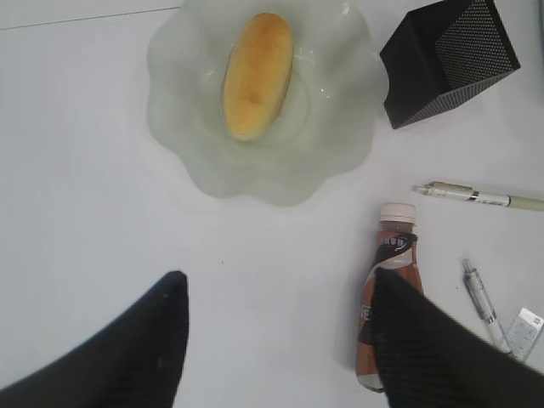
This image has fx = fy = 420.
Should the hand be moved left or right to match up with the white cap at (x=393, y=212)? Right!
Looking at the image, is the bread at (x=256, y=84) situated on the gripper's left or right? The answer is left.
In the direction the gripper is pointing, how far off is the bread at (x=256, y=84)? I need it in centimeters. About 26.8 cm along the axis.
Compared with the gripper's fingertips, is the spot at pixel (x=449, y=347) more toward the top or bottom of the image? The spot at pixel (x=449, y=347) is nearer the bottom of the image than the gripper's fingertips.
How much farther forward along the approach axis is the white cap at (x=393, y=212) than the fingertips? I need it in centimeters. Around 25.0 cm forward.
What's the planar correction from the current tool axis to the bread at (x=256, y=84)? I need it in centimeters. It's 1.8 cm left and 2.8 cm up.
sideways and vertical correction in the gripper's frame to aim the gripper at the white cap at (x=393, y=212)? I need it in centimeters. Shift 10.7 cm right and 8.3 cm down.
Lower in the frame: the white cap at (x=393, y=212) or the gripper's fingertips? The gripper's fingertips are lower in the frame.
